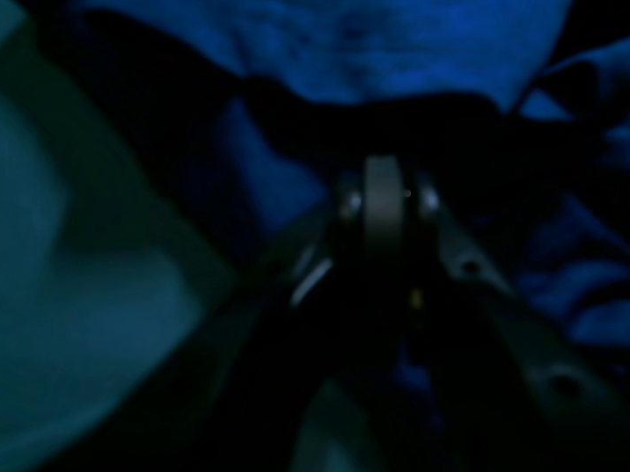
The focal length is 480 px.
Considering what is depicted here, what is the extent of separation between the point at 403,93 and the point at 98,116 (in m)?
0.092

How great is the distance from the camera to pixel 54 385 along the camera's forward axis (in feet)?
0.456

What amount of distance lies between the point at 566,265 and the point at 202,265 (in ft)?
0.365

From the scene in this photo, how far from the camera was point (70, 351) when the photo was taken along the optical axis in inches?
5.56

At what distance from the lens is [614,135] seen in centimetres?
15.5

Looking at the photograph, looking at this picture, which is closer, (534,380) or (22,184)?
(534,380)

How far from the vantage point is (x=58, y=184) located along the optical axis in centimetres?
14.9

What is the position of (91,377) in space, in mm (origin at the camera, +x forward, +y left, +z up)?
(140, 60, -39)

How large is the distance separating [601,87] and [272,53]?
10.8 centimetres

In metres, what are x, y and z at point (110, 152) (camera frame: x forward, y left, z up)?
(0.152, 0.059, 0.025)

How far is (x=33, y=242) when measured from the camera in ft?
0.476

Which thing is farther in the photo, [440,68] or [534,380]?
[440,68]

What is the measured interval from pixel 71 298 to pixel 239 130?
2.61 inches

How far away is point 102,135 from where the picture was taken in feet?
0.500

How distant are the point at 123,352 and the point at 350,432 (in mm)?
70

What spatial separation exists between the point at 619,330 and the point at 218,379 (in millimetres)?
125

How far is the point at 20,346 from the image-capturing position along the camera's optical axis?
14.0 centimetres

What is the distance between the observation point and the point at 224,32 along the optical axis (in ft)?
0.433

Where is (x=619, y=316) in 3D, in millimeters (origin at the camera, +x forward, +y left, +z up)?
(135, -94, -25)

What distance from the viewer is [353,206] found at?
0.335 ft
